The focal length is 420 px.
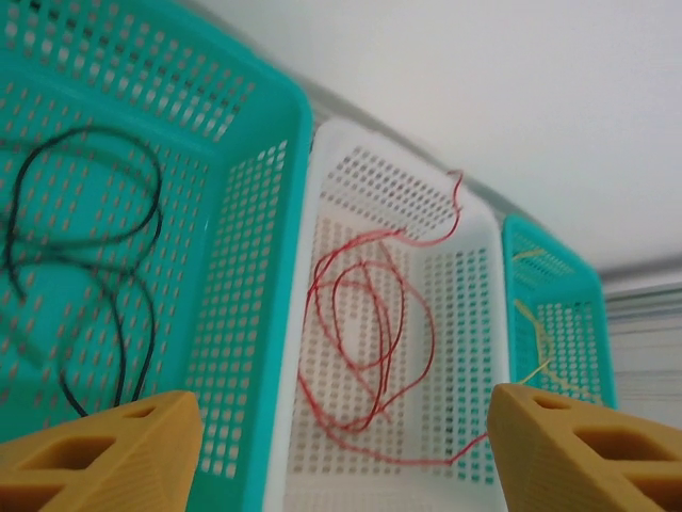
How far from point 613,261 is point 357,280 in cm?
60.1

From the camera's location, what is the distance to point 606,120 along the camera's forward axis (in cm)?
44.4

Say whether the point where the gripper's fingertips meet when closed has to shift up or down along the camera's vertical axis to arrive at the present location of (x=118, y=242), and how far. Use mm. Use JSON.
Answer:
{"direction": "up", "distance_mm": 43}

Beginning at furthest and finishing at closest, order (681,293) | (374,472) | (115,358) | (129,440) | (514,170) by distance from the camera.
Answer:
(681,293) > (514,170) > (374,472) > (115,358) > (129,440)

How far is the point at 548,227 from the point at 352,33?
46.9 cm

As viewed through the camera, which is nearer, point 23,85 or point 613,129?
point 23,85

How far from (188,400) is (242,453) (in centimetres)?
19.1

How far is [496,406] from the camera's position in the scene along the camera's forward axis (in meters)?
0.090

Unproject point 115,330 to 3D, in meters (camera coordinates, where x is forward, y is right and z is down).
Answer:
(0.308, -0.165, 0.057)

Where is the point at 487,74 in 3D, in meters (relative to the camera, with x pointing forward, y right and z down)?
(0.410, 0.150, -0.178)

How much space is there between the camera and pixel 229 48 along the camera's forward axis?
31.3 centimetres

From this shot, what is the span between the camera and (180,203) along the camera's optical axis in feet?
1.195

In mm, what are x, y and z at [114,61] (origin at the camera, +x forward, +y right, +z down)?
(318, -172, -148)

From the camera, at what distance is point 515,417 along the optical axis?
81 mm

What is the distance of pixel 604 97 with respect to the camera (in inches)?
16.43

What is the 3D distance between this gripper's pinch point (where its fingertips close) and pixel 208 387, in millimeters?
235

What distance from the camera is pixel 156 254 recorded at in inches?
13.41

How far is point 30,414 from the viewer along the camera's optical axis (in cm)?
26.7

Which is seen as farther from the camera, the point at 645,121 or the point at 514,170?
the point at 514,170

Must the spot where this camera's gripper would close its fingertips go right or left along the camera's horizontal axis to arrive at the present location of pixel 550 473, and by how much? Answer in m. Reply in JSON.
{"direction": "right", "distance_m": 0.035}

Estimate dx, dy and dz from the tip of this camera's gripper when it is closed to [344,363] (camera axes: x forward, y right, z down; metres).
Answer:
(0.334, 0.007, 0.079)

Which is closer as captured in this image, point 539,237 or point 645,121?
point 645,121

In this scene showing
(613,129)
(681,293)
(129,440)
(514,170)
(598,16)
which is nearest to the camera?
(129,440)

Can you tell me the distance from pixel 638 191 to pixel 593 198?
0.177 ft

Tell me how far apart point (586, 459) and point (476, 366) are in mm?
408

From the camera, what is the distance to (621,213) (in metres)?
0.619

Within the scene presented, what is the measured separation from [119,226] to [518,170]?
1.544ft
